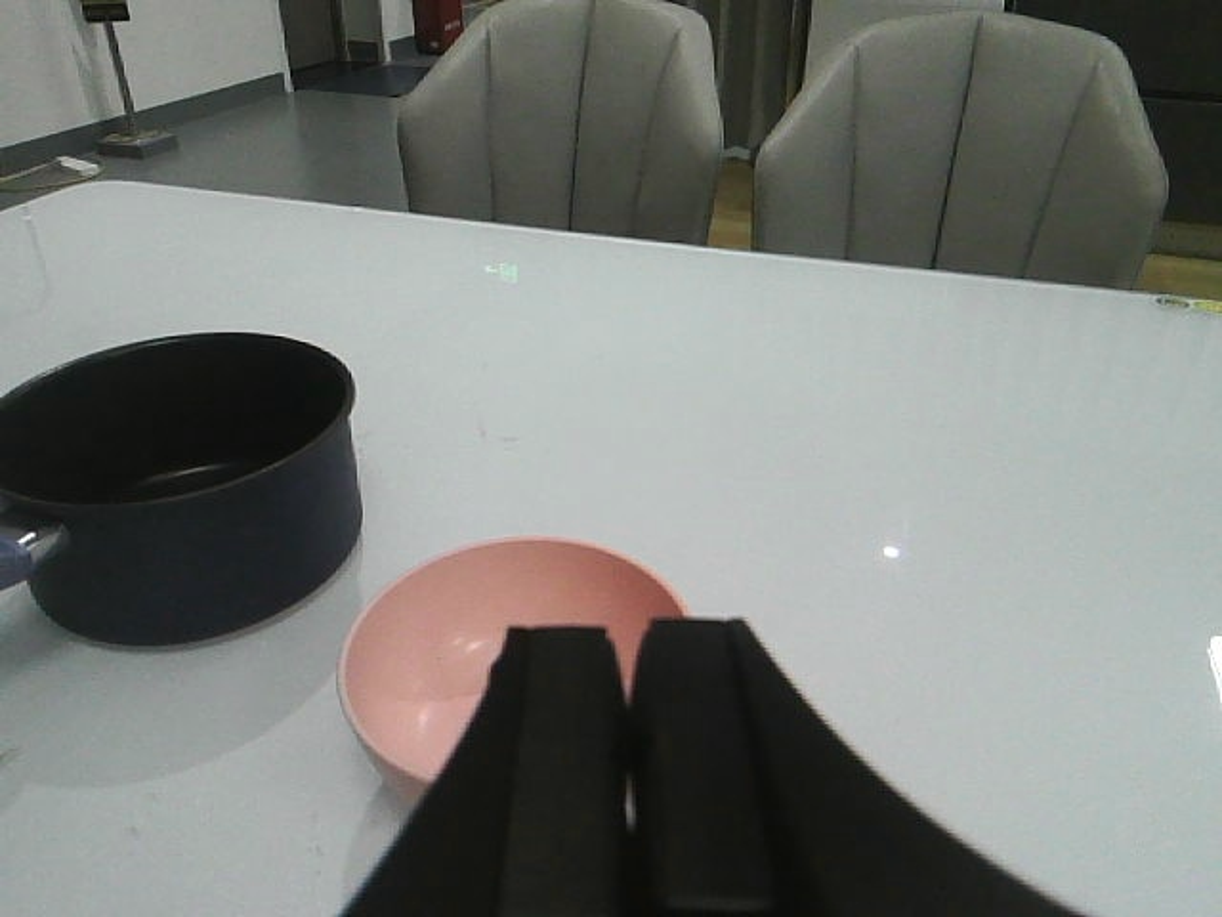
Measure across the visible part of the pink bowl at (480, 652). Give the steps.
Physical size ≈ 13.5 cm
Edge pixels: (346, 713), (646, 569)
Size in pixels = √((646 - 346)² + (713 - 569)²) = 333 px
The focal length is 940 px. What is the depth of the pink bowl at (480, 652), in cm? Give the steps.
Depth = focal length × physical size / size in pixels = 940 × 13.5 / 333 = 38.1 cm
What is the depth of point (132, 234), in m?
0.92
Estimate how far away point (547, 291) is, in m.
0.81
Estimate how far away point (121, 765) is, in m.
0.38
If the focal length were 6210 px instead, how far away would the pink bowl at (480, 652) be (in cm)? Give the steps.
Depth = focal length × physical size / size in pixels = 6210 × 13.5 / 333 = 251.8 cm
